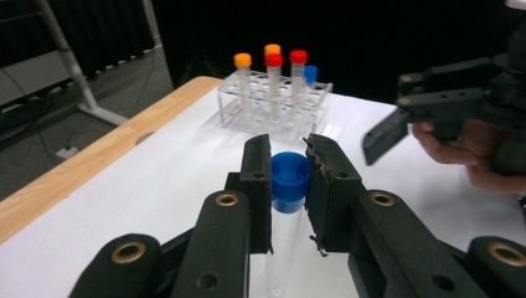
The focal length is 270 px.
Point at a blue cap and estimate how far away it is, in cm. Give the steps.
Position in the image: (289, 164)
Opposite edges: (290, 152), (290, 212)
Size in pixels = 212 - 152 = 60 px
True size ≈ 2.3 cm
Distance = focal length · true size / size in pixels = 270 · 2.3 / 60 = 10.3 cm
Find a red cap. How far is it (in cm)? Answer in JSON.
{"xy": [298, 54], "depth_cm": 35.6}
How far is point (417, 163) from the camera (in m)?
0.370
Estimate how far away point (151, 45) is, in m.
2.462
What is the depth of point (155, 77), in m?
2.066
